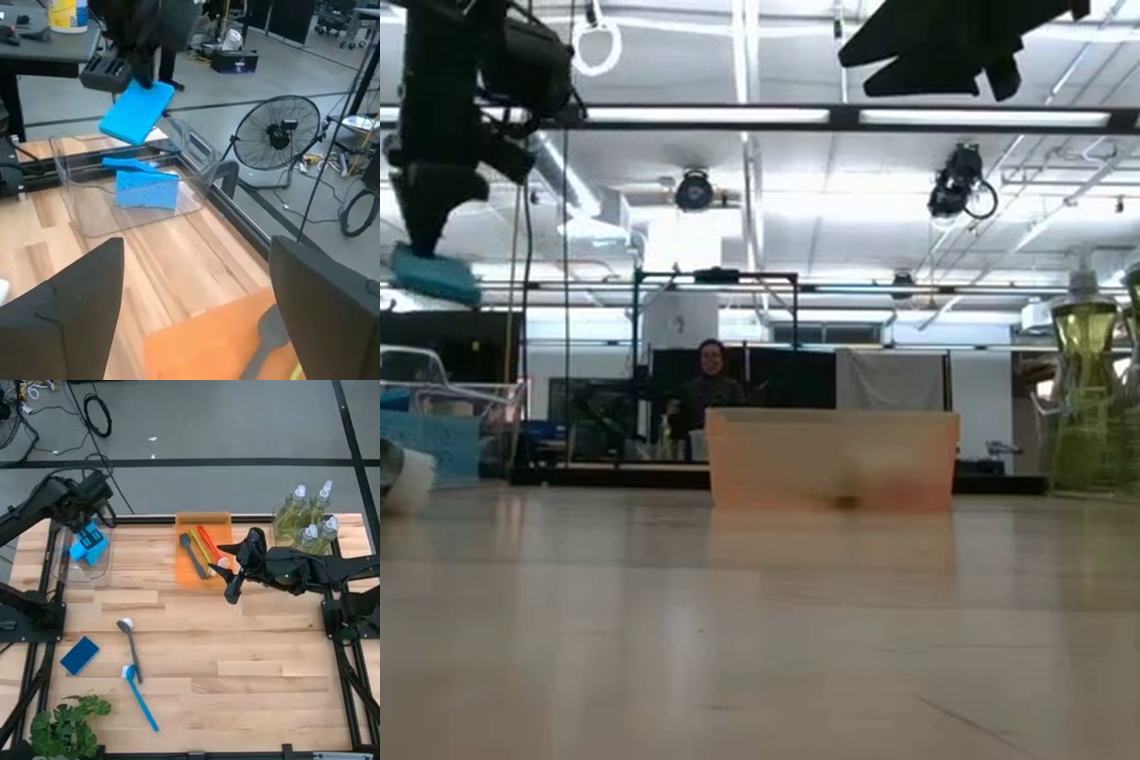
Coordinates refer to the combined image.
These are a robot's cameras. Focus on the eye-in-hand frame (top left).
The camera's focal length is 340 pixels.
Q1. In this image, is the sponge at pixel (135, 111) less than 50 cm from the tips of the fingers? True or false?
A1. True

